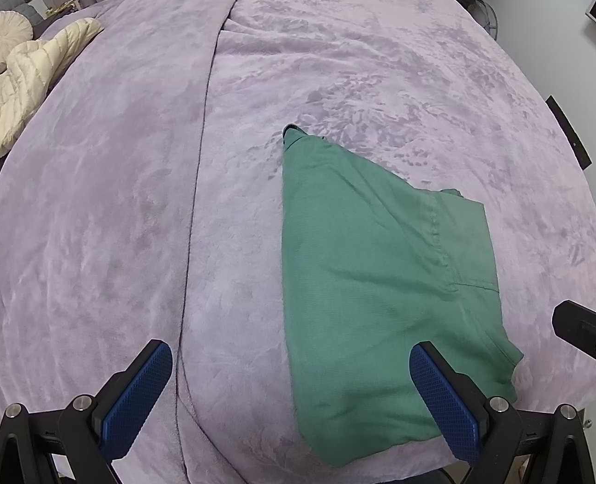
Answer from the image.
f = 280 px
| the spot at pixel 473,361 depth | 21.9 centimeters |
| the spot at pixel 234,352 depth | 26.7 centimeters |
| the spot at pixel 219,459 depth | 22.2 centimeters |
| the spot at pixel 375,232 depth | 26.2 centimeters |
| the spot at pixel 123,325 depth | 25.5 centimeters |
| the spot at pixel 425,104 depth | 40.4 centimeters |
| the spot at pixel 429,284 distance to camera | 24.6 centimeters |
